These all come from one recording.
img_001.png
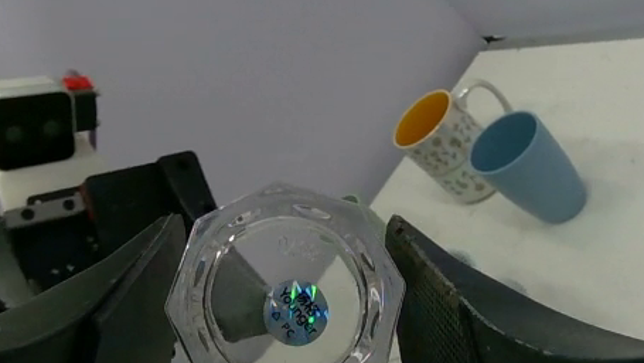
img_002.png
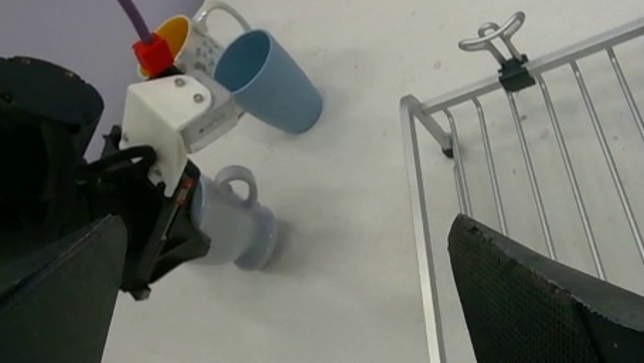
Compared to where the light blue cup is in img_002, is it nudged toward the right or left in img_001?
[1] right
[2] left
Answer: 1
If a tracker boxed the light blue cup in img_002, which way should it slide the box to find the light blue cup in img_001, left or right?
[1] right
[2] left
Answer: 1
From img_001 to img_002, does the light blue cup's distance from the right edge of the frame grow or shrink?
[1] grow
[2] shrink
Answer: 1
